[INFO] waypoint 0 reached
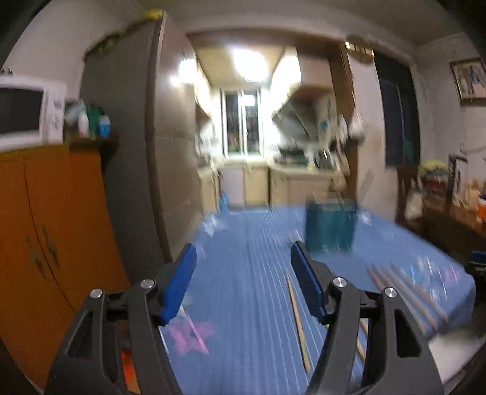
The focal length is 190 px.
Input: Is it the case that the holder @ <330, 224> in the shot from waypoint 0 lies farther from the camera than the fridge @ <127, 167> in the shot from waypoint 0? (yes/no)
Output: no
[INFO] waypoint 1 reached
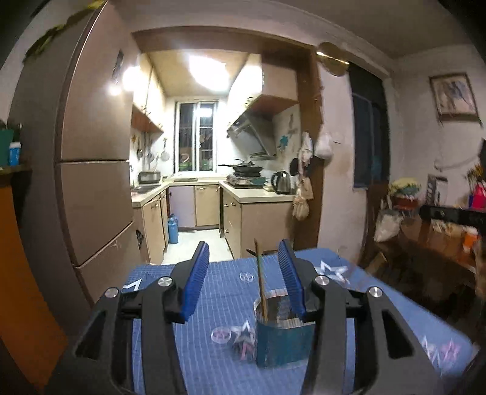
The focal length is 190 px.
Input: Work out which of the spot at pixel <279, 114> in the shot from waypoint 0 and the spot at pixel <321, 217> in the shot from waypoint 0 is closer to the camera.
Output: spot at pixel <321, 217> in the shot from waypoint 0
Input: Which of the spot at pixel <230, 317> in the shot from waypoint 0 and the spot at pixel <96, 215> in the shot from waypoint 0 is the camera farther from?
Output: spot at pixel <96, 215> in the shot from waypoint 0
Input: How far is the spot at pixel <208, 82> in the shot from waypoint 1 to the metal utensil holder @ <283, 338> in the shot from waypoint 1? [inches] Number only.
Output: 118.3
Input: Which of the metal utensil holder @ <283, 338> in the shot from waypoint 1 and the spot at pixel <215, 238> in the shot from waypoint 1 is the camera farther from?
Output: spot at pixel <215, 238> in the shot from waypoint 1
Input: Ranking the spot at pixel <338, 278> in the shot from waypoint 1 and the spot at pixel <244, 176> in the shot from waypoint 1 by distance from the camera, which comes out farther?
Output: spot at pixel <244, 176> in the shot from waypoint 1
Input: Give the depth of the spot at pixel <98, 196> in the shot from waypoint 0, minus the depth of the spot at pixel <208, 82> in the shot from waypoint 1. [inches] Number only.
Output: -69.2
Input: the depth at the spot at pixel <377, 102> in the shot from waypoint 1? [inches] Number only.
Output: 58.8
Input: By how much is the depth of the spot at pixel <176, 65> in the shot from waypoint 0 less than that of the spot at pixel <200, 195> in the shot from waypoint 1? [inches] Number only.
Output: 80.5
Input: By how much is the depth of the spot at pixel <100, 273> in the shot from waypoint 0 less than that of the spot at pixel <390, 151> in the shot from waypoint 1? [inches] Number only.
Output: 42.9
